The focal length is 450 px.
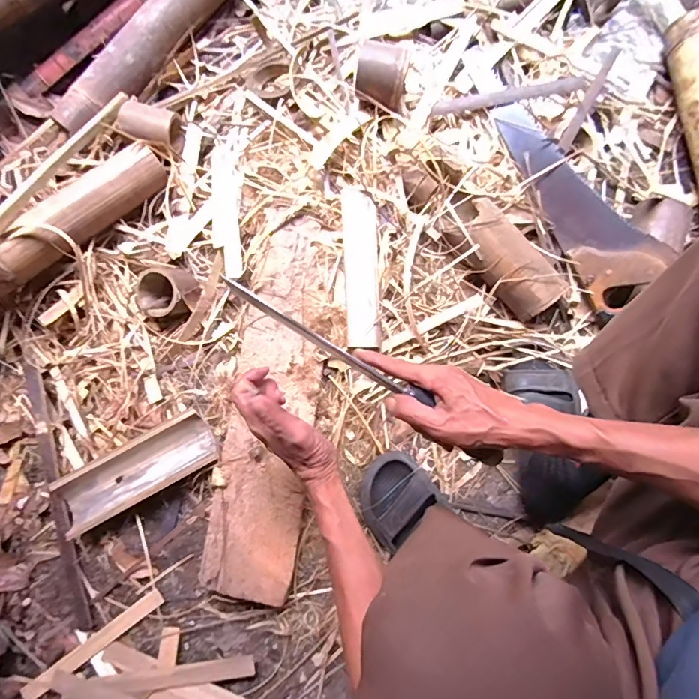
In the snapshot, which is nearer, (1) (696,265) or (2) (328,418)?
(1) (696,265)

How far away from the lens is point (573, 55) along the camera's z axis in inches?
28.86

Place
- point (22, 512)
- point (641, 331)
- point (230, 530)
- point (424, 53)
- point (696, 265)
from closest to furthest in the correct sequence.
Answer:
point (696, 265) → point (641, 331) → point (230, 530) → point (22, 512) → point (424, 53)

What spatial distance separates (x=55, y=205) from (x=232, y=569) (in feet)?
1.83

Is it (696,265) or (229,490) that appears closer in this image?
(696,265)

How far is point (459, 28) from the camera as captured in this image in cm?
74.1

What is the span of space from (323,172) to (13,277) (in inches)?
18.37

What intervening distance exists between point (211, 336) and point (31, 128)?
48.7 centimetres

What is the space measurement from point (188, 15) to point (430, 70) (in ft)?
1.34

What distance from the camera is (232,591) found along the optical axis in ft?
1.92

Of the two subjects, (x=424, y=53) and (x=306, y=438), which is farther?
(x=424, y=53)

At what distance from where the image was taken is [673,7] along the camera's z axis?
2.613ft

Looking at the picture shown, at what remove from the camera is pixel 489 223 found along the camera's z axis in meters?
0.64

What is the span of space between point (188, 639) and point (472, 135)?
0.87 metres

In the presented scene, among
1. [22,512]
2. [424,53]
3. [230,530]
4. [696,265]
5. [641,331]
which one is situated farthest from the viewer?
[424,53]

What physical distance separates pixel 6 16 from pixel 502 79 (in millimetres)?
773

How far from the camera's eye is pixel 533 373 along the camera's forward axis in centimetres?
65.1

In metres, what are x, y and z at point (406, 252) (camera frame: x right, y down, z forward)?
(0.084, -0.143, 0.654)

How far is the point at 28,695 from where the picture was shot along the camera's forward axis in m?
0.62

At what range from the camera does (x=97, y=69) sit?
2.313 feet

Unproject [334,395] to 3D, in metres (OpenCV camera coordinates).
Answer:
(-0.023, 0.068, 0.652)

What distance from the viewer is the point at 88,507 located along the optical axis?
641 millimetres

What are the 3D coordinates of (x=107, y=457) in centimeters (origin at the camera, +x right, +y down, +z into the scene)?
(-34.6, 15.5, 63.8)
